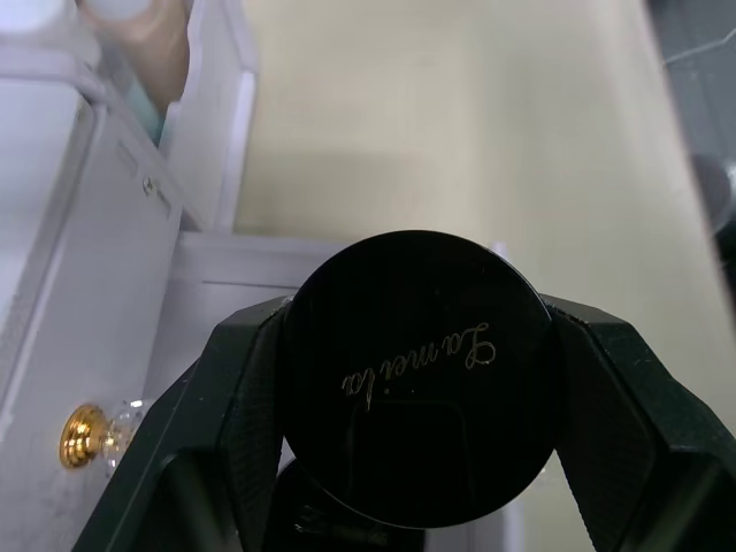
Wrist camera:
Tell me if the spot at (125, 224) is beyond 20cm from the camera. no
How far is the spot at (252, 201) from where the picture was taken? around 22.2cm
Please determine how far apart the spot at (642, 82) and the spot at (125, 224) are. around 27.2cm
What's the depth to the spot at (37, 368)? around 9.0cm
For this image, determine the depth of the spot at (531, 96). around 24.6cm
